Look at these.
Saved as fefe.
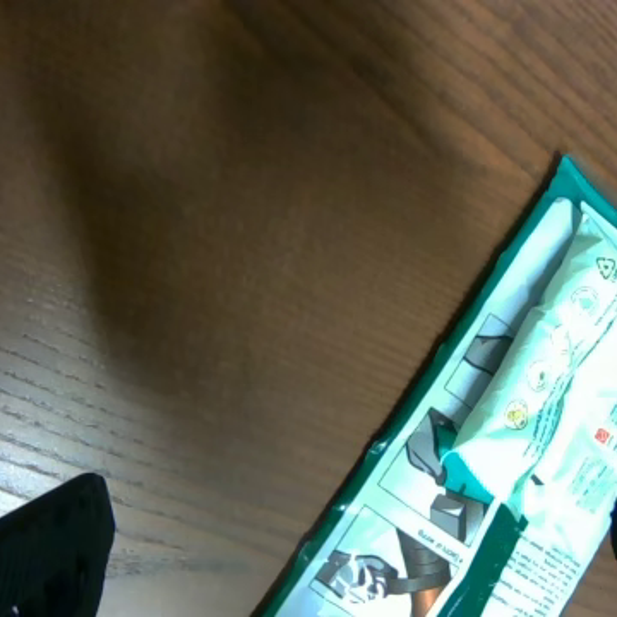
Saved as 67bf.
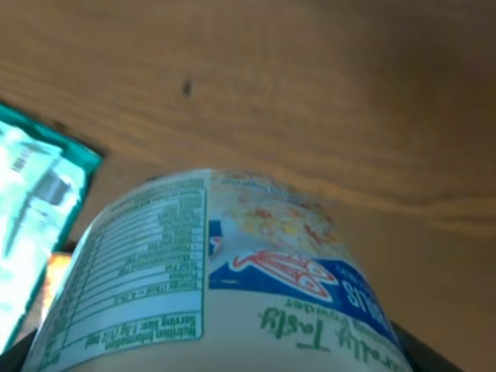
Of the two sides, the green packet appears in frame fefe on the right.
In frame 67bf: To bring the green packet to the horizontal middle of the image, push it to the right.
